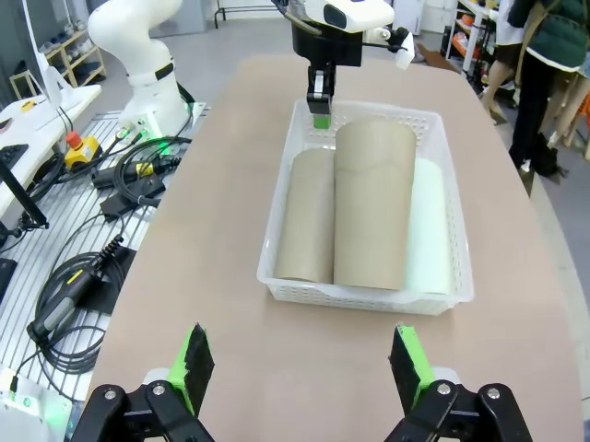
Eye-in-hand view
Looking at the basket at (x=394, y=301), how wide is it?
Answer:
Looks like 21.1 centimetres.
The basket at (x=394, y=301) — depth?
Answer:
That's 30.3 centimetres.
